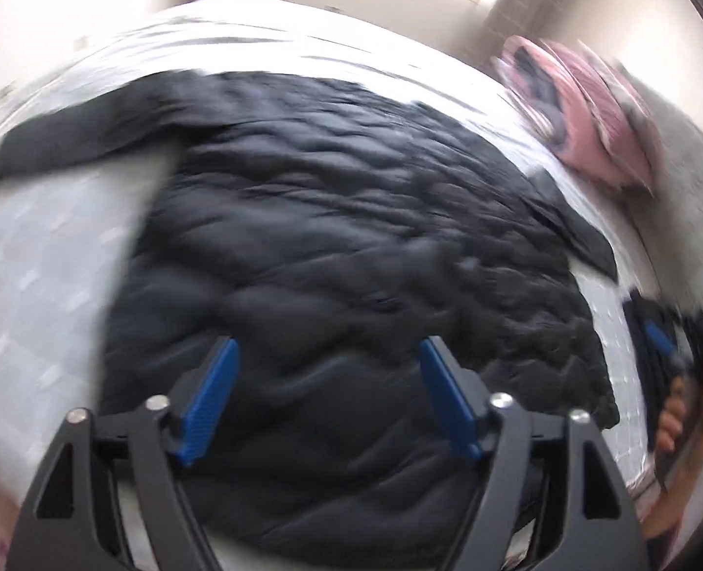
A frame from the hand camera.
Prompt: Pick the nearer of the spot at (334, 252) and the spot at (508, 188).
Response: spot at (334, 252)

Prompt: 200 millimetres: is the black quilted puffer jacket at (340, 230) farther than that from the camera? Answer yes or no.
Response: Yes

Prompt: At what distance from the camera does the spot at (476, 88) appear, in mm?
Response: 907

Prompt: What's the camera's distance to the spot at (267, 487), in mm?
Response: 155

